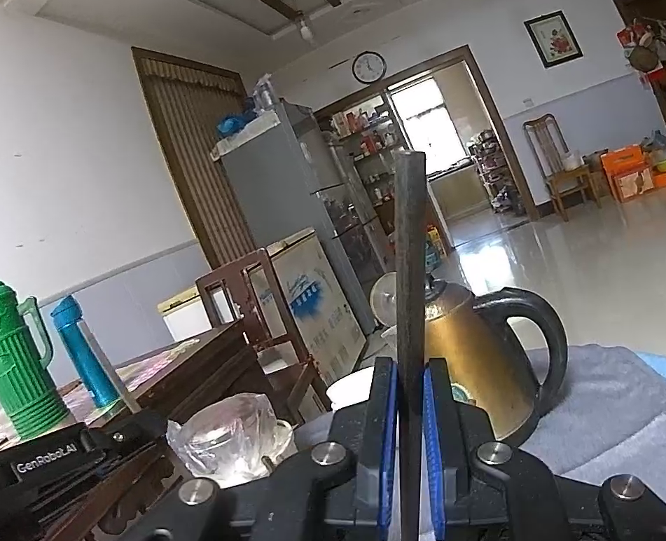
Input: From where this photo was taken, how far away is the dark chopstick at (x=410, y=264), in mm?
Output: 100
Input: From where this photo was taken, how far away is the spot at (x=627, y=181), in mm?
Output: 3168
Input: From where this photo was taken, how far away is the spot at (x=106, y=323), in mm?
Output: 1794
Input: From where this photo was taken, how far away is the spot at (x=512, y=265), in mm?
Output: 3071
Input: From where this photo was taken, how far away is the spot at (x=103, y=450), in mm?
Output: 170
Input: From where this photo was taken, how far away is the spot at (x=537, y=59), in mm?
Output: 3756
